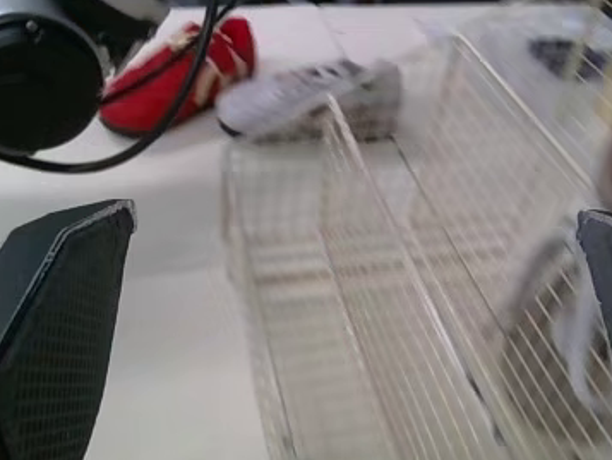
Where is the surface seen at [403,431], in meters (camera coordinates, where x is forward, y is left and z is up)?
(0.376, -0.054, -0.111)

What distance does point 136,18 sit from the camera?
0.293 metres

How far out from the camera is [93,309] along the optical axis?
84 mm

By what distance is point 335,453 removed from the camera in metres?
0.365

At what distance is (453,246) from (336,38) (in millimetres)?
331

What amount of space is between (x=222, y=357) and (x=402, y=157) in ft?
0.795

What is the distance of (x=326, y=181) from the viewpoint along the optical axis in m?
0.494

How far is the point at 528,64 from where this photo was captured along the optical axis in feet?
2.201

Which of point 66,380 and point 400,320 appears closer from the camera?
point 66,380

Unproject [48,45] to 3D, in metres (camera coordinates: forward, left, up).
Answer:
(0.270, 0.105, 0.076)

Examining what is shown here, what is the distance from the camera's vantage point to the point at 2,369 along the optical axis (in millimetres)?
62

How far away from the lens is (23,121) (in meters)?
0.288

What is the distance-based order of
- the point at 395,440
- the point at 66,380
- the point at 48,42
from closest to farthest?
the point at 66,380 < the point at 48,42 < the point at 395,440

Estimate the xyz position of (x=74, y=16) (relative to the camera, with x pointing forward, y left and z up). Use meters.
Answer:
(0.283, 0.100, 0.092)

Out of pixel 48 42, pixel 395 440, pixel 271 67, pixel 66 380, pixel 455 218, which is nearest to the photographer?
pixel 66 380

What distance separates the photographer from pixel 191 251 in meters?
0.469

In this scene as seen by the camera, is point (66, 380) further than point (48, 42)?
No

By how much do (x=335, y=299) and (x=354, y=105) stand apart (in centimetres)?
18.5

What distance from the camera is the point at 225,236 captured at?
1.582ft

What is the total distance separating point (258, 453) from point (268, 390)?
0.040 metres

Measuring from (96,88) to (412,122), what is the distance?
361 mm

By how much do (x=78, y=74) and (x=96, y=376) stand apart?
0.225 metres

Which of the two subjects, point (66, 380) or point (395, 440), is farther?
point (395, 440)
